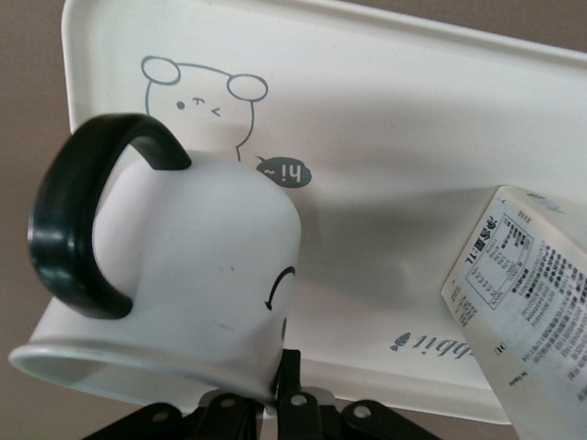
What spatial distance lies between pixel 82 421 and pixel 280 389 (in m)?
0.249

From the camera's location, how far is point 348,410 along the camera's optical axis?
0.357 feet

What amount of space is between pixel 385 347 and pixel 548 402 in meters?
0.109

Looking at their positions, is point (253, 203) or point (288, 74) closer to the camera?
point (253, 203)

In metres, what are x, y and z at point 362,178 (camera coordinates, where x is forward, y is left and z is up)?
(0.194, -0.035, 0.021)

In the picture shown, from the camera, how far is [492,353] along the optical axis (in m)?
0.166

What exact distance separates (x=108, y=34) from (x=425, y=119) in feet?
0.495

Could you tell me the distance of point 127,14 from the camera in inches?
6.64

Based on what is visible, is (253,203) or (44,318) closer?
(44,318)

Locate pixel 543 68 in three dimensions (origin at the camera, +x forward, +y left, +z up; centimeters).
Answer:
(16.7, -11.1, 6.7)

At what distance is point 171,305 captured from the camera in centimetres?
11.4

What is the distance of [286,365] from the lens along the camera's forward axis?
5.68 inches

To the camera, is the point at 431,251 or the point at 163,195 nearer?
the point at 163,195

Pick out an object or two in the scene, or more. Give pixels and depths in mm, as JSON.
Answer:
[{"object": "milk", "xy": [539, 303], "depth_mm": 152}, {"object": "tray", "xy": [392, 137], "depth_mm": 185}, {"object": "white cup", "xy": [198, 265], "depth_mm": 121}]

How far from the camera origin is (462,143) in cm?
18.3

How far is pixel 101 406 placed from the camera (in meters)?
0.280

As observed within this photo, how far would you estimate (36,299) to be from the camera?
0.243m

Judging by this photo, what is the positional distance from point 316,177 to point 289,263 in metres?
0.063
